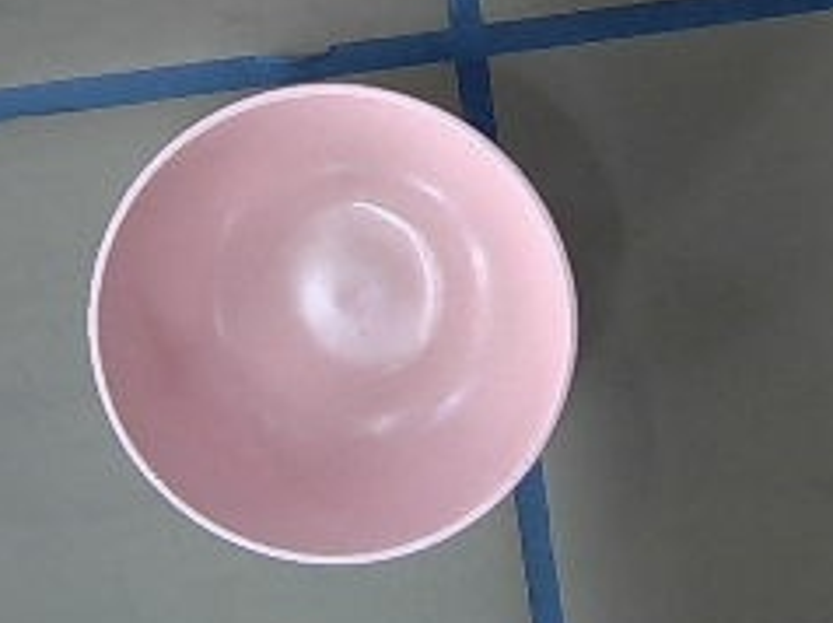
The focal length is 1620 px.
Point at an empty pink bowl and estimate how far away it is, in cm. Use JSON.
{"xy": [334, 327], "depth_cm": 49.5}
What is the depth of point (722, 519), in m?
0.510
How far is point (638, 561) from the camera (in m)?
0.511
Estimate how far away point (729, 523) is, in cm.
51.0
